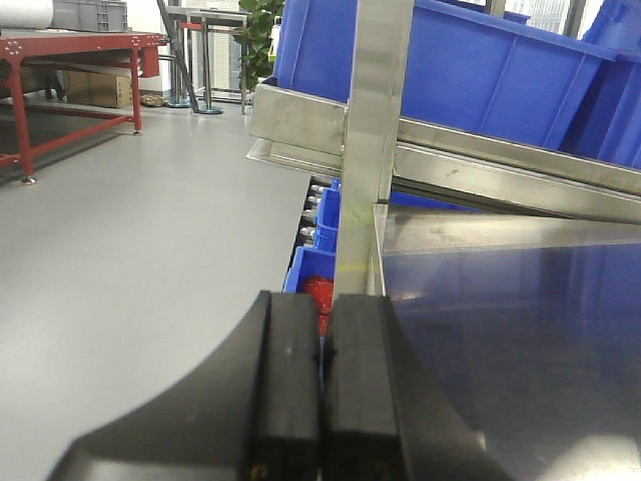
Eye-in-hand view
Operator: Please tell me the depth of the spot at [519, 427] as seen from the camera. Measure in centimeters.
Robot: It's roughly 29.3 centimeters from the lens.
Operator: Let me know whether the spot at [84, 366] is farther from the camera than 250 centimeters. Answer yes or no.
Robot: no
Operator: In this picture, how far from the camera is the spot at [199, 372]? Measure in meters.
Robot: It's 0.082 meters away.
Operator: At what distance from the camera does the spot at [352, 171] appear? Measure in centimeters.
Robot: The spot at [352, 171] sits about 62.3 centimeters away.
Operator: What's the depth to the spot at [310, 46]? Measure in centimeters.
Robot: It's roughly 69.2 centimeters from the lens.
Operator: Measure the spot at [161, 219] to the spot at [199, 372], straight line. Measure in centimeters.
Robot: approx 219.4 centimeters
